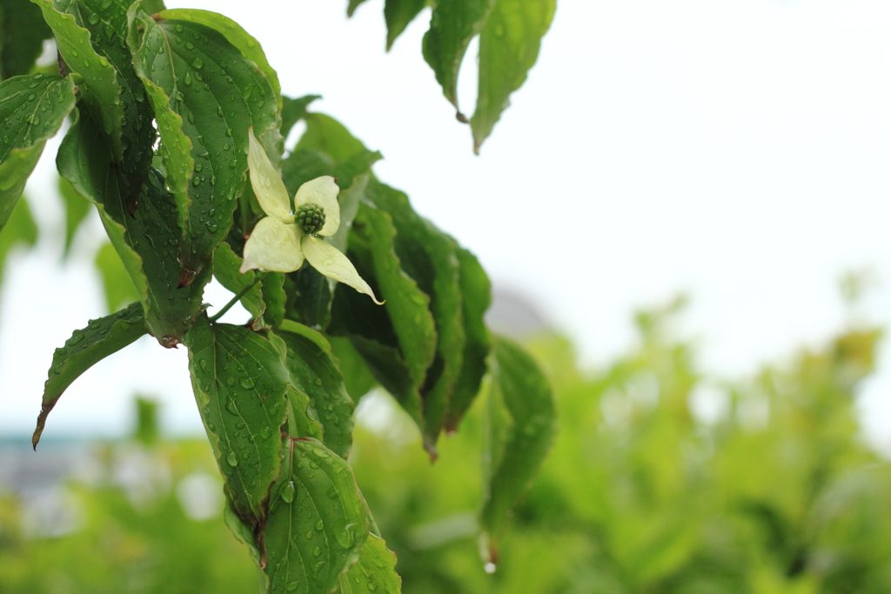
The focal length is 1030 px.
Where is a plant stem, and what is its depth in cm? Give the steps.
Pixel: (237, 297)
Edge pixels: (211, 321), (265, 271)
Size in the image = sqrt((265 - 211)**2 + (321 - 271)**2) = 74 px
Actual size ~ 2.3 cm
Depth = focal length * actual size / size in the image = 1030 * 2.3 / 74 = 32.0 cm
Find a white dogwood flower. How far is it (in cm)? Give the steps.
Pixel: (296, 226)
Edge pixels: (248, 134), (376, 303)
Size in the image = sqrt((376 - 248)**2 + (303 - 134)**2) = 212 px
Actual size ~ 6.4 cm
Depth = focal length * actual size / size in the image = 1030 * 6.4 / 212 = 31.1 cm
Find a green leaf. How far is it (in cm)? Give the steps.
Pixel: (440, 290)
Edge pixels: (403, 193), (435, 450)
Size in the image = sqrt((435 - 403)**2 + (450 - 193)**2) = 259 px
Actual size ~ 10.5 cm
Depth = focal length * actual size / size in the image = 1030 * 10.5 / 259 = 41.8 cm
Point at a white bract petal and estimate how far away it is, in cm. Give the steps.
Pixel: (267, 182)
Edge pixels: (249, 131), (284, 222)
Size in the image = sqrt((284 - 249)**2 + (222 - 131)**2) = 97 px
Actual size ~ 2.9 cm
Depth = focal length * actual size / size in the image = 1030 * 2.9 / 97 = 30.8 cm
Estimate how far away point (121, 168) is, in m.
0.305
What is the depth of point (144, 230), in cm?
30.5
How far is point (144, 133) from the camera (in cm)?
30.8
